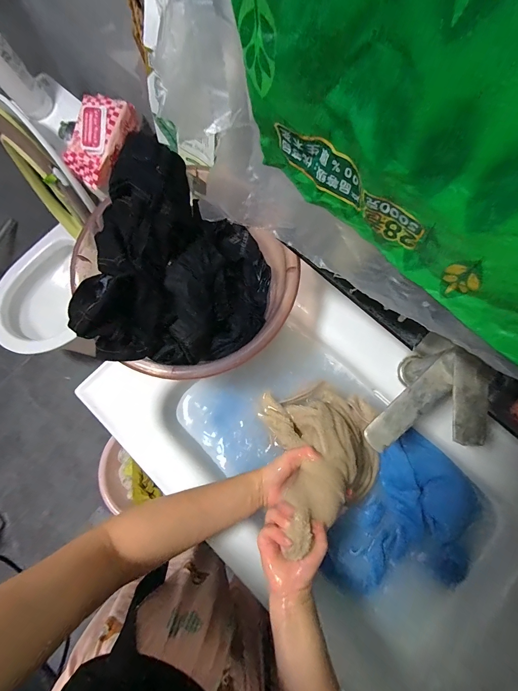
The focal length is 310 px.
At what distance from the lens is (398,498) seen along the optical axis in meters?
0.535

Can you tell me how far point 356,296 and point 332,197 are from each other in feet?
0.653

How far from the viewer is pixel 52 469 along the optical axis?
1302 mm

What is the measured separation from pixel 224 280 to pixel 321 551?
411 millimetres

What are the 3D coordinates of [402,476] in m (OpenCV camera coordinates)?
(0.252, 0.231, 0.540)

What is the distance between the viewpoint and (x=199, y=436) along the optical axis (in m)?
0.573

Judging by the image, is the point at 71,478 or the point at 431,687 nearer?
the point at 431,687

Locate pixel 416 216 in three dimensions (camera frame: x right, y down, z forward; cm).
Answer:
(9.7, -7.9, 18.9)

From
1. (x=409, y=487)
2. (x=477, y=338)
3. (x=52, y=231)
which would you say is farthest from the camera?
(x=52, y=231)

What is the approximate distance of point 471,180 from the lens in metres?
0.146

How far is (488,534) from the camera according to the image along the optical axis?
51.3 cm

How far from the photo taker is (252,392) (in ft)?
1.967

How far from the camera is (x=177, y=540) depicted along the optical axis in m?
0.381

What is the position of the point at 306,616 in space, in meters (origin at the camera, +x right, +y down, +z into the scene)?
(0.057, 0.324, 0.367)

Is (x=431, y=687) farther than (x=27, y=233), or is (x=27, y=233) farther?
(x=27, y=233)

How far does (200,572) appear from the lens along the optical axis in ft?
1.888

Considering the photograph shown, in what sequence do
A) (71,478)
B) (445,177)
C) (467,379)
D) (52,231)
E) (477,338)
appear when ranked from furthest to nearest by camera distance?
(71,478) > (52,231) > (467,379) > (477,338) > (445,177)

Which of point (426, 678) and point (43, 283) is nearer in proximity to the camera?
point (426, 678)

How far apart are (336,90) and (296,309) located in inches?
16.09

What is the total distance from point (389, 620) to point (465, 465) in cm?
27.6

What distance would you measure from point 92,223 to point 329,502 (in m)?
0.535

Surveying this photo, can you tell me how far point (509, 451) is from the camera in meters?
0.507

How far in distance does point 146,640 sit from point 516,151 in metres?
0.576
